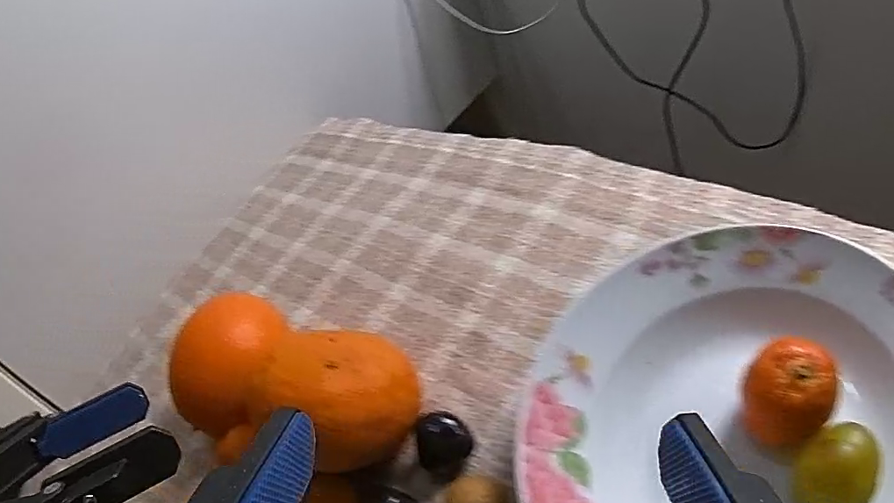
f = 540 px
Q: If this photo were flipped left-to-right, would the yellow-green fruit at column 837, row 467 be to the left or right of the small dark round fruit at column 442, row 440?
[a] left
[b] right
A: [a] left
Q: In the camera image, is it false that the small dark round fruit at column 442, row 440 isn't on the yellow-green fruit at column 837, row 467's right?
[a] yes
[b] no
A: [b] no
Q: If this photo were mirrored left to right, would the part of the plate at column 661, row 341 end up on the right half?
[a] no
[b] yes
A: [a] no
